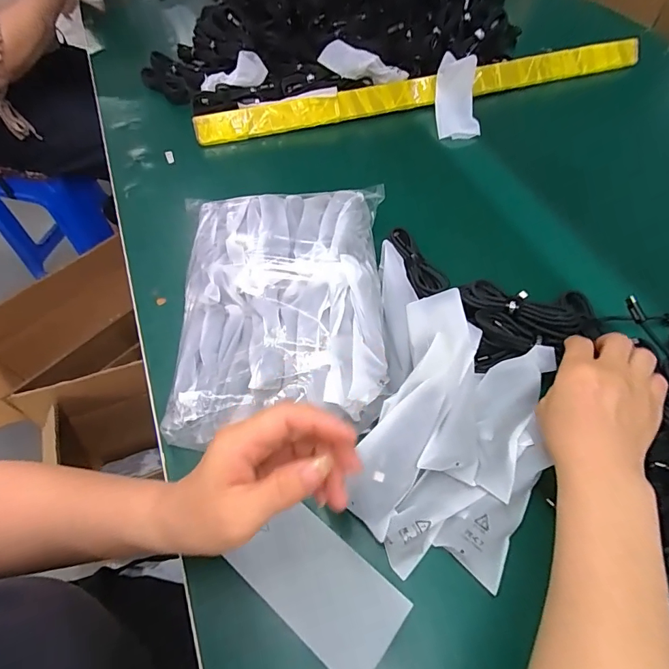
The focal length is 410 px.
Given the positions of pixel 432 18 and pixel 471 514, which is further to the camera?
pixel 432 18

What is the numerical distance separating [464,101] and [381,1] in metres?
0.29

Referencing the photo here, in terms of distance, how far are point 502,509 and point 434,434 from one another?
0.286 feet

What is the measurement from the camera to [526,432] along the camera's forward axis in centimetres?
35.0

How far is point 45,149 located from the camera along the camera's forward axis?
2.800 feet

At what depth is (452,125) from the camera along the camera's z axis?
0.62 meters

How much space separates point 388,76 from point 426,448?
0.60 metres

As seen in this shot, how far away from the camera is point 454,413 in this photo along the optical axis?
1.010 feet

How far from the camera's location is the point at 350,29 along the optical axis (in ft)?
2.31

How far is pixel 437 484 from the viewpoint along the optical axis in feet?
1.05

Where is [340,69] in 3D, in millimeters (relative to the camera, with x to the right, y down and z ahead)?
(9, -419, 649)

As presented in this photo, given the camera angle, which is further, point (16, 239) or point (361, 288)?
point (16, 239)

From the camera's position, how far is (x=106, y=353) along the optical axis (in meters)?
0.89

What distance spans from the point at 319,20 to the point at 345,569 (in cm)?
85.7

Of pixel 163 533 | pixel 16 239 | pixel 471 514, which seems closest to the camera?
pixel 163 533

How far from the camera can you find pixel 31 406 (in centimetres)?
81.1

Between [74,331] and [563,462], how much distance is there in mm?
1098

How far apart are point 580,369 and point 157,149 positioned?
61.8 cm

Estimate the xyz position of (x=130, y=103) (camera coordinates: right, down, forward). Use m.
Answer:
(-0.341, -0.386, 0.688)

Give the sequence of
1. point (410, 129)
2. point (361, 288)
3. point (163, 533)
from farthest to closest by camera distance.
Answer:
1. point (410, 129)
2. point (361, 288)
3. point (163, 533)

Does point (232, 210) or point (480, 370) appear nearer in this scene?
point (480, 370)

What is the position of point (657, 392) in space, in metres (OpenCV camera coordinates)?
(0.243, 0.044, 0.309)

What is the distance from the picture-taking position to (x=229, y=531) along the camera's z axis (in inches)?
8.56
